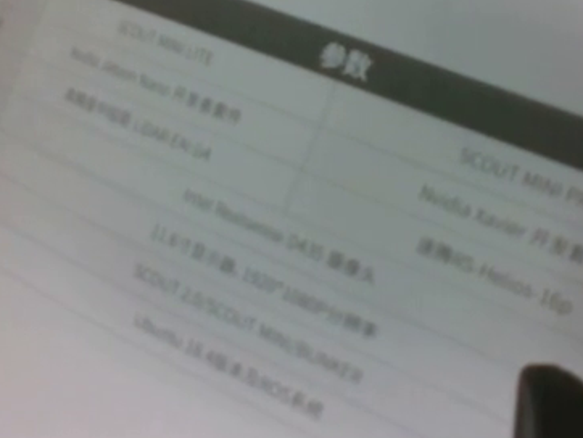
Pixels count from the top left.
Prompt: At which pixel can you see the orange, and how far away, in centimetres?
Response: There isn't an orange in this view.

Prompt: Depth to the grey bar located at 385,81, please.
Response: 16.2 centimeters

